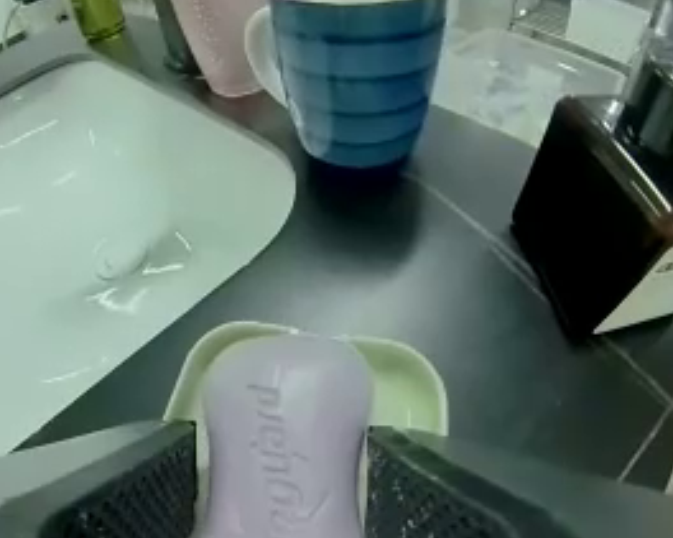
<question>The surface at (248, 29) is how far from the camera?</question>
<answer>7.0 in.</answer>
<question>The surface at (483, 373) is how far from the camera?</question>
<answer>5.4 in.</answer>
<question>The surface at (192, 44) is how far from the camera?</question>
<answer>9.1 in.</answer>
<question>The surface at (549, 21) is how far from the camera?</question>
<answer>65.1 in.</answer>
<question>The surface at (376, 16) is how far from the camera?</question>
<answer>4.8 in.</answer>
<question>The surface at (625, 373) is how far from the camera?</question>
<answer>5.2 in.</answer>
